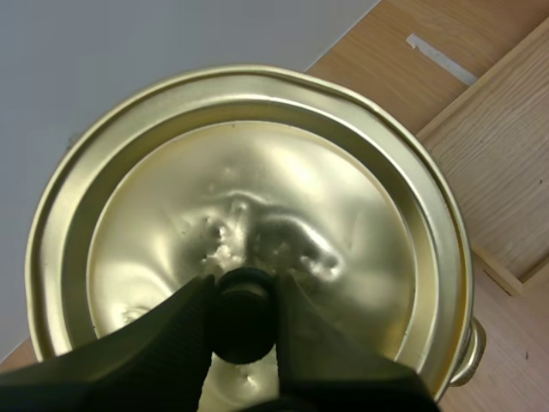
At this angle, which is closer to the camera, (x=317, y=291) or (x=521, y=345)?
(x=317, y=291)

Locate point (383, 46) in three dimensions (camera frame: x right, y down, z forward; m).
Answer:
(0.130, -0.191, 0.412)

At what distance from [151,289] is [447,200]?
126mm

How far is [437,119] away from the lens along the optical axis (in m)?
0.372

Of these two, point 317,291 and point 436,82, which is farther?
point 436,82

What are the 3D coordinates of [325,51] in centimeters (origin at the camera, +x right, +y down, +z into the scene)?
(5.6, -17.8, 39.8)

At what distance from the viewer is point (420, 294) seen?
137 millimetres

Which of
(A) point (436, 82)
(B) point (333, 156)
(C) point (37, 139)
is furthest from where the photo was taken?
(A) point (436, 82)

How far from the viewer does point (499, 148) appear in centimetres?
34.1

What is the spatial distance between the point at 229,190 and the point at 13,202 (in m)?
0.217

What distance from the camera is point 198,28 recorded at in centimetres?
25.9

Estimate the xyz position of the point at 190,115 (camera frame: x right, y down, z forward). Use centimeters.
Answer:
(-3.5, -3.4, 13.4)

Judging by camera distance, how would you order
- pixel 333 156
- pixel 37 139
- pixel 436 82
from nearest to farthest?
pixel 333 156
pixel 37 139
pixel 436 82

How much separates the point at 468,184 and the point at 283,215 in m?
0.278

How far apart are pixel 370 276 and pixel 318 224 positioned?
3.1 centimetres

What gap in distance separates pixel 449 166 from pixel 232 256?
29.4cm

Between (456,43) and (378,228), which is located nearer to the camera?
(378,228)

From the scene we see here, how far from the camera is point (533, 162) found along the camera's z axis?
1.081 ft

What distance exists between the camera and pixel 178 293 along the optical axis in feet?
0.358

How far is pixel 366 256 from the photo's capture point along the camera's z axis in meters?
0.141

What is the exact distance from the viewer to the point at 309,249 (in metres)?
0.141

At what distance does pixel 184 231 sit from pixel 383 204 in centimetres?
8.4

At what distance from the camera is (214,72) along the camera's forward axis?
13.0 cm
